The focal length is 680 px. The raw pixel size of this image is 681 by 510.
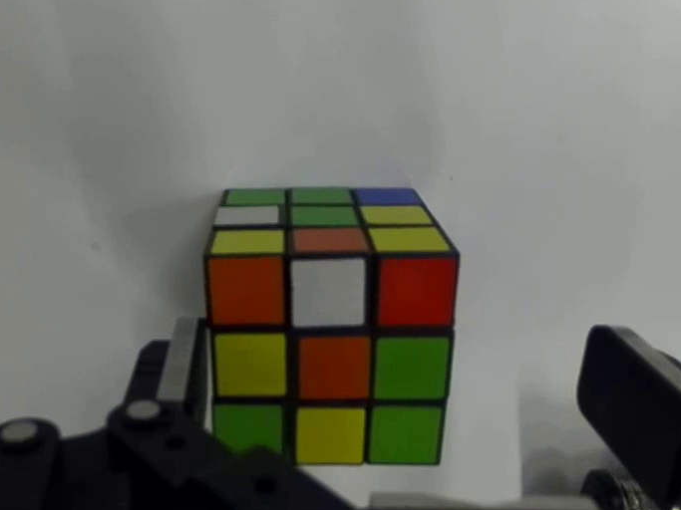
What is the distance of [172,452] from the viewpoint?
103mm

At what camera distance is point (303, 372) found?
15.0cm

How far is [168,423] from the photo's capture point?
0.110 m

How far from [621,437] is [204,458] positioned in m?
0.097

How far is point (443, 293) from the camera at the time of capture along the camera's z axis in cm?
14.5

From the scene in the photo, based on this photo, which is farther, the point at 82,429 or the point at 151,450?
the point at 82,429

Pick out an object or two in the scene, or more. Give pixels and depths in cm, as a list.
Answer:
- cube (332, 336): 14.8 cm

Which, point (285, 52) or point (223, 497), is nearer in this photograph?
point (223, 497)

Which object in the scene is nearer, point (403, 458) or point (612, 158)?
point (403, 458)

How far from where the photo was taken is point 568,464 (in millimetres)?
233

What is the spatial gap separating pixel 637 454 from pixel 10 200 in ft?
0.556

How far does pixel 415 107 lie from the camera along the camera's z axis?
18.8cm

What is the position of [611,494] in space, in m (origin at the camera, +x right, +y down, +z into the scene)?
(0.079, 0.071, 0.212)

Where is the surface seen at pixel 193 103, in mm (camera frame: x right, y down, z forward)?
(-40, -41, 182)

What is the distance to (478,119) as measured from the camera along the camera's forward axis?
7.49 inches

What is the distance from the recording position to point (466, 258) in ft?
0.669

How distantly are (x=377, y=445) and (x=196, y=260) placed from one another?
0.251 feet

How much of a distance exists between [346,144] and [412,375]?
69 mm
